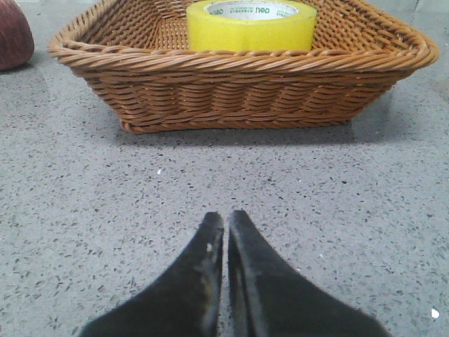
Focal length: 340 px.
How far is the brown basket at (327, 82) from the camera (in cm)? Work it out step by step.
Real size ~ 20.3 cm
Edges: (69, 66), (424, 66)
Size in pixels = 424 - 69 = 355 px
Depth = focal length * real size / size in pixels = 340 * 20.3 / 355 = 19.4 cm
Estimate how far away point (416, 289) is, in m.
0.15
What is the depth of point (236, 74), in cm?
20.2
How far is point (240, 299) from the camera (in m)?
0.07
